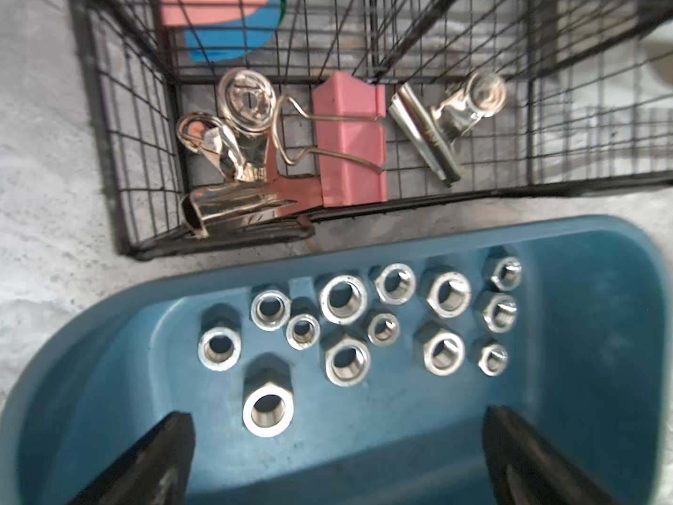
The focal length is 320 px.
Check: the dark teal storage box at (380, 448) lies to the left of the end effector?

Nope

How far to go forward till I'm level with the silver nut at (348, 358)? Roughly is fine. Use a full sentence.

In the gripper's forward direction, the gap from the tips to the silver nut at (348, 358) measures 6 centimeters.

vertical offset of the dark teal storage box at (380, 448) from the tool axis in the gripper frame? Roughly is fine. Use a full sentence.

The TCP, moving up or down in the end effector's frame to center on the dark teal storage box at (380, 448), needs to go 9 centimeters down.

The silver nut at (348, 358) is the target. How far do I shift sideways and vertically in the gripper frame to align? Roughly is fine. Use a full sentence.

In the gripper's frame, pointing the fingers straight at the silver nut at (348, 358) calls for a shift of 1 centimeter right and 4 centimeters down.

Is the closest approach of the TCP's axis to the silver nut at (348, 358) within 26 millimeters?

Nope

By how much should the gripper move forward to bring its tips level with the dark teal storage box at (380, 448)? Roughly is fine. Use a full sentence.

Moving straight along its axis, the tool tip reaches the level of the dark teal storage box at (380, 448) after 5 centimeters.

